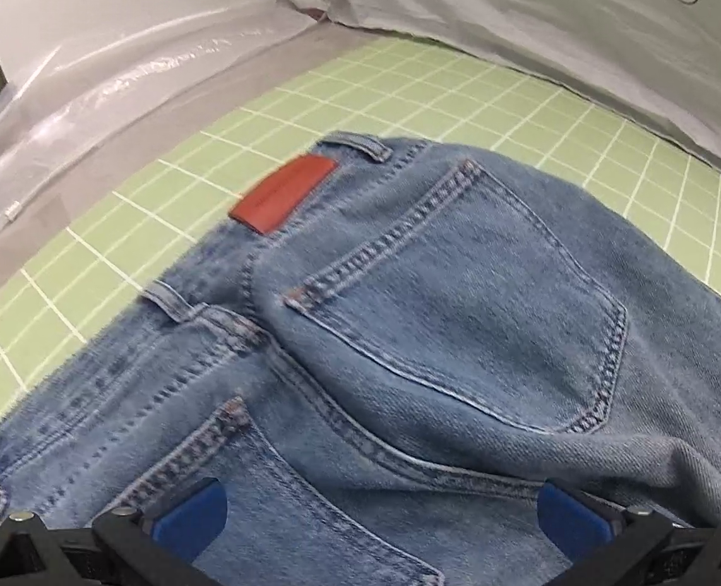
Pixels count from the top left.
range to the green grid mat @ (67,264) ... 28 cm.
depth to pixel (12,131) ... 39 cm.
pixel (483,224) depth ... 23 cm.
